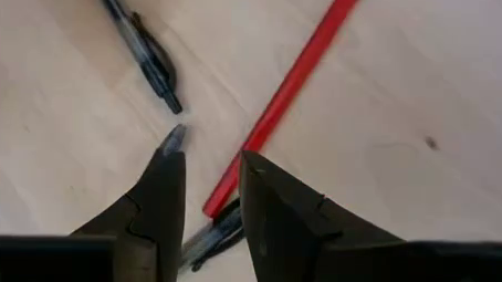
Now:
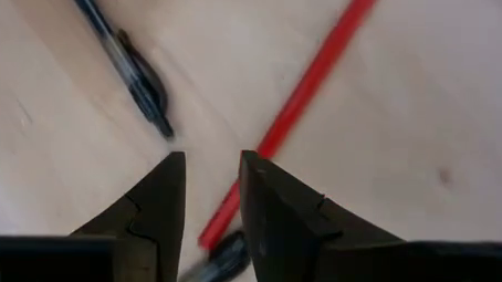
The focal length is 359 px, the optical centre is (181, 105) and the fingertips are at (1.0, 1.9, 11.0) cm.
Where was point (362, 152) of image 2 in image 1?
[356, 123]
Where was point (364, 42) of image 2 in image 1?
[358, 23]
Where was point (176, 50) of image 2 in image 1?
[185, 33]
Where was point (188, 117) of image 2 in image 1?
[196, 94]
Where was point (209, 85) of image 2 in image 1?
[216, 64]
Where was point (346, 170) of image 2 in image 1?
[341, 140]
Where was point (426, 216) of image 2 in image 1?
[414, 181]
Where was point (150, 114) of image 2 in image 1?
[161, 90]
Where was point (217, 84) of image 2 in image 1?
[223, 63]
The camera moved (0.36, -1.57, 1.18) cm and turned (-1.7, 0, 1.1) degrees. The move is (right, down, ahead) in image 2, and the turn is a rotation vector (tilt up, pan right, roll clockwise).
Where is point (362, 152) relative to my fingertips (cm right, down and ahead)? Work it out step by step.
In image 1: (356, 123)
Lens distortion: small
Without the rotation = (356, 123) rotated by (1.7, 0, -1.1) degrees = (356, 109)
Parallax in y = 109 - 152 = -43 px
Pixels from centre = 109 - 105 = 4 px
Depth = (focal length * move down - pixels from centre * move ahead) / parallax = (359 * (-1.57) - 4 * 1.18) / (-43) = (-563.63 - 4.72) / (-43) = -568.35 / (-43) = 13.2 cm
Right of the camera = (x - centre x) * depth / focal length = (362 - 181) * 13.2 / 359 = 6.7 cm
Down from the camera = (y - centre y) * depth / focal length = (152 - 105) * 13.2 / 359 = 1.7 cm
Offset = (right, down, depth) - fingertips = (6.7, 1.7, 13.2) - (1.0, 1.9, 11.0) = (5.7, -0.2, 2.2) cm
If I closed now, would that point be between the fingertips? no
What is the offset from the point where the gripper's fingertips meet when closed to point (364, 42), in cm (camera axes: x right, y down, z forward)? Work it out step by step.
In image 1: (358, 23)
Lens distortion: small
Without the rotation = (358, 23) rotated by (1.7, 0, -1.1) degrees = (358, 8)
Parallax in y = 8 - 42 = -34 px
Pixels from centre = 8 - 105 = -97 px
Depth = (focal length * move down - pixels from centre * move ahead) / parallax = (359 * (-1.57) - (-97) * 1.18) / (-34) = (-563.63 - (-114.46)) / (-34) = -449.17 / (-34) = 13.2 cm
Right of the camera = (x - centre x) * depth / focal length = (364 - 181) * 13.2 / 359 = 6.7 cm
Down from the camera = (y - centre y) * depth / focal length = (42 - 105) * 13.2 / 359 = -2.3 cm
Offset = (right, down, depth) - fingertips = (6.7, -2.3, 13.2) - (1.0, 1.9, 11.0) = (5.7, -4.2, 2.2) cm
If I closed now, would that point be between the fingertips? no
